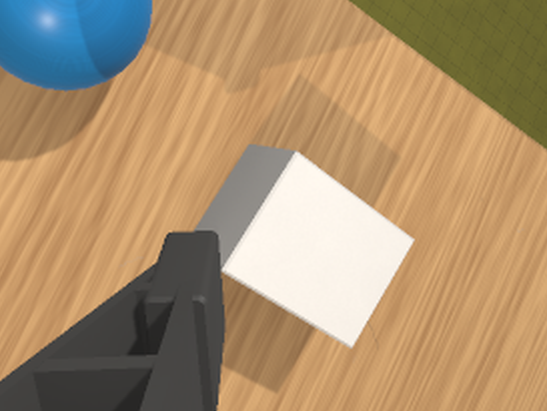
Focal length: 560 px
1. How far away from the viewer does point (95, 101) sit?
a) 31.9 centimeters
b) 14.7 centimeters
b
2. Tell me the distance from the viewpoint to the block near (305, 241).
a) 27.3 centimeters
b) 7.3 centimeters
c) 52.9 centimeters
d) 14.1 centimeters
d
3. how far between point (437, 303) and the block near (305, 241)
a) 1.4 centimeters
b) 4.8 centimeters
c) 2.6 centimeters
d) 8.7 centimeters
d
4. How far does point (475, 165) lie from the point of view of this shot?
a) 57.7 centimeters
b) 34.3 centimeters
c) 20.4 centimeters
c
5. How far does point (437, 303) lie from the point of view of this shot?
a) 8.8 centimeters
b) 20.6 centimeters
c) 13.5 centimeters
d) 31.4 centimeters
b
6. Between point (259, 347) and point (291, 271), which is further from where the shot was taken?
a) point (259, 347)
b) point (291, 271)
a
7. How far back from the lens is point (127, 131)?
a) 29.6 centimeters
b) 7.8 centimeters
c) 15.2 centimeters
d) 4.0 centimeters
c
8. Depth to point (397, 311), please.
a) 19.9 centimeters
b) 36.7 centimeters
a
